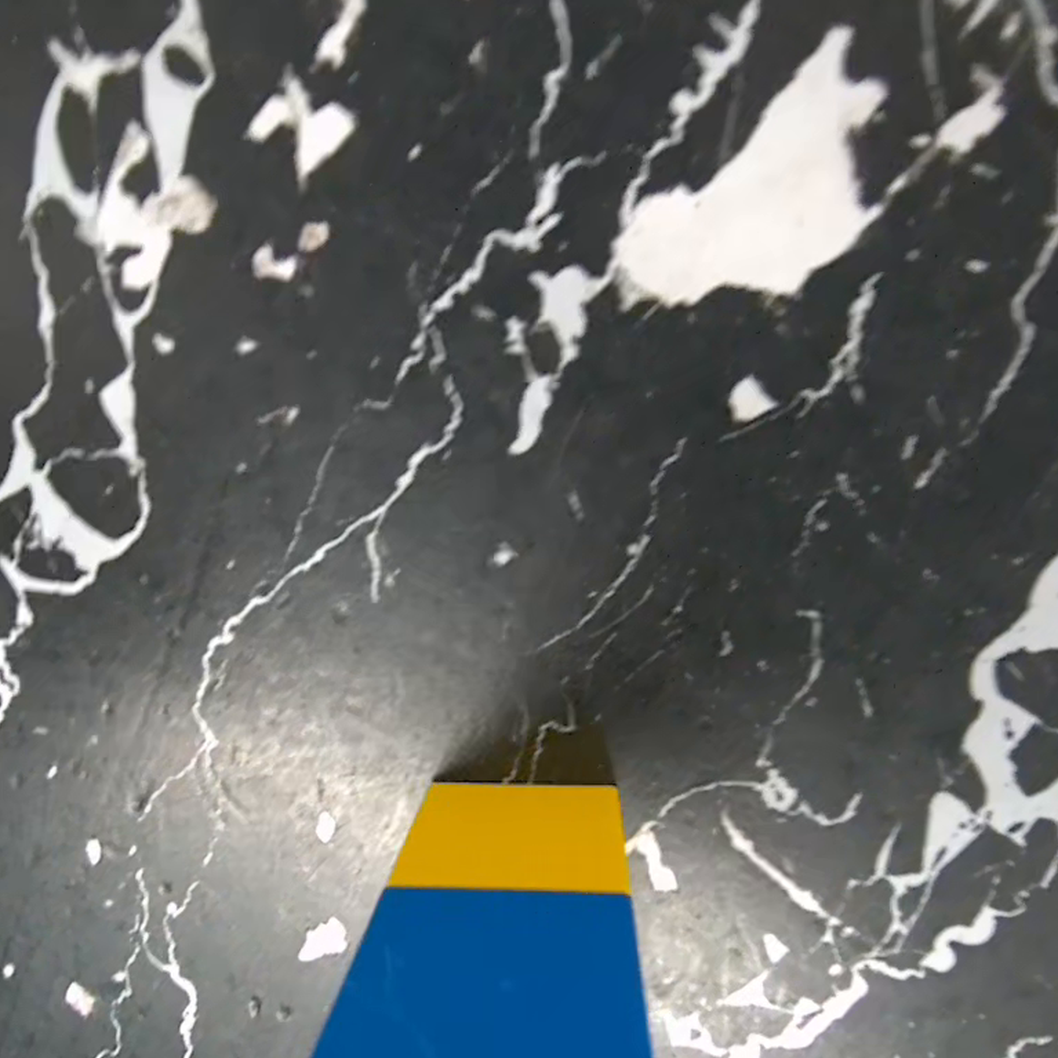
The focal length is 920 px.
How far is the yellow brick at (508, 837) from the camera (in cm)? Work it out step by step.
Physical span ≈ 3.0 cm
Edge pixels: (409, 834), (624, 841)
Apparent span = √((624 - 409)² + (841 - 834)²) = 215 px
Depth = focal length · physical span / apparent span = 920 · 3.0 / 215 = 12.8 cm
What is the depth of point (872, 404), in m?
0.136
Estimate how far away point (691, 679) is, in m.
0.148
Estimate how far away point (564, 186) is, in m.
0.135
